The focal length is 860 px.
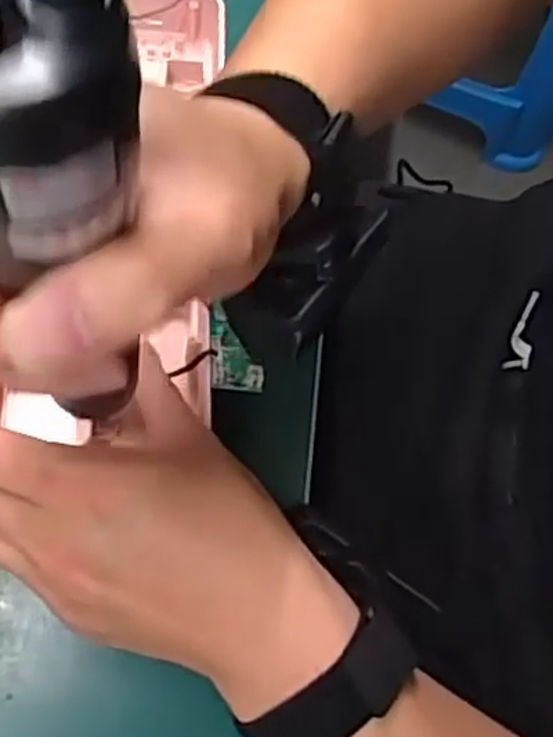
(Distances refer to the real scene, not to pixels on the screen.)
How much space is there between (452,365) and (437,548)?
0.420 feet

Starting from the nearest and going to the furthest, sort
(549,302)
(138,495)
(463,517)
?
(138,495), (463,517), (549,302)

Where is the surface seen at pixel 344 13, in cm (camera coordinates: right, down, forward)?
(2.5, -12.5, 29.3)

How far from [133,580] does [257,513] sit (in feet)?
0.161

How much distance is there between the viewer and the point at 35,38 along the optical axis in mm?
128

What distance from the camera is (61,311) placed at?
173 millimetres

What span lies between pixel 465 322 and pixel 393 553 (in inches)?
6.29

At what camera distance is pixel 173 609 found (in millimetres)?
309

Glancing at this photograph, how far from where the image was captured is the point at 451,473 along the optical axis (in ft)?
1.563

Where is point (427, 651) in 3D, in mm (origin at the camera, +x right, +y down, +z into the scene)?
(64, 119, 393)

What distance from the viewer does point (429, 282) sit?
53.5 cm

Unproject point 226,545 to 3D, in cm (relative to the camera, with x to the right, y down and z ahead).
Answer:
(-1.8, 6.0, 30.9)

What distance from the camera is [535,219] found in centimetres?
55.8

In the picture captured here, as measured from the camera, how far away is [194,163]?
20.7 cm

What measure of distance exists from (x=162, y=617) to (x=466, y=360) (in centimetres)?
28.9

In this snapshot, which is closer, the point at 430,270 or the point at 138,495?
the point at 138,495

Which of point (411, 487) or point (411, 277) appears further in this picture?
point (411, 277)

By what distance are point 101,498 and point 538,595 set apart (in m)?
0.258

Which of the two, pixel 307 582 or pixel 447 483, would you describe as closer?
pixel 307 582

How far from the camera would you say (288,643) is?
30.7 cm

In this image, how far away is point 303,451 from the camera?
1.280 feet

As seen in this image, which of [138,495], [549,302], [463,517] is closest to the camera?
[138,495]

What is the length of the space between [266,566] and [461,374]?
0.265 meters
